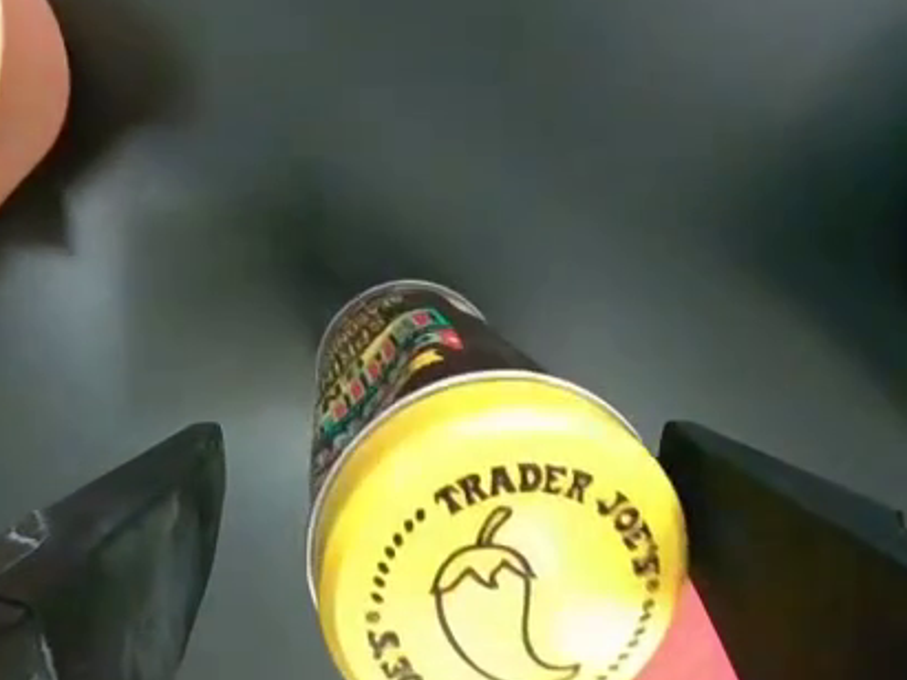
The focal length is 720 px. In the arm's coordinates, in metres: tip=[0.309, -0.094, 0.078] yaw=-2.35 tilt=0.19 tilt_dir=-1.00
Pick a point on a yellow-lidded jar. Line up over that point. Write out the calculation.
Yellow-lidded jar: pixel (495, 553)
Going straight down, the gripper lands at: (465, 457)
Offset right in the image ≈ 0.001 m
Offset up in the image ≈ -0.004 m
Image right, in the arm's axes = (cos(yaw), sin(yaw)) = (cos(-2.35), sin(-2.35)) = (-0.703, -0.711)
Image up, in the arm's axes = (-sin(yaw), cos(yaw)) = (0.711, -0.703)
Move = offset right * image right + offset up * image up = 0.001 * (-0.703, -0.711) + (-0.004) * (0.711, -0.703) = (-0.004, 0.002) m
Target = tip + move = (0.309, -0.094) + (-0.004, 0.002) = (0.305, -0.092) m
Length of the move = sqrt((-0.004)^2 + 0.002^2) = 0.004 m
Lined up already (within 0.02 m)? 0.004 < 0.02, so yes
